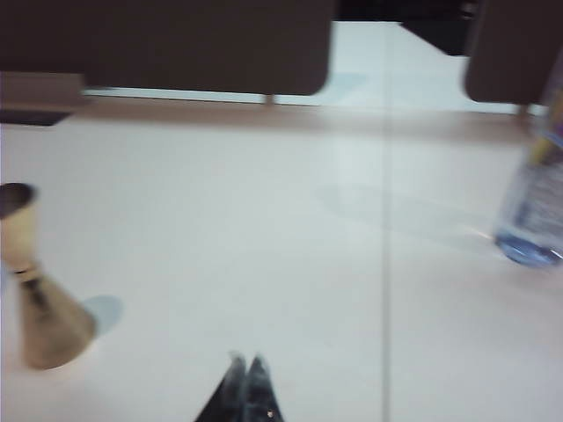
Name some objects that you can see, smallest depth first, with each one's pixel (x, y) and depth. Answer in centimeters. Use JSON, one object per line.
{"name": "gold metal jigger", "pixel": [56, 329], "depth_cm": 27.8}
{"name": "clear plastic bottle", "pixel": [530, 232], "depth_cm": 35.2}
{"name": "dark desk divider panel", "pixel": [514, 47], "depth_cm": 54.0}
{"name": "dark desk divider panel", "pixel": [264, 47], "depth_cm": 62.9}

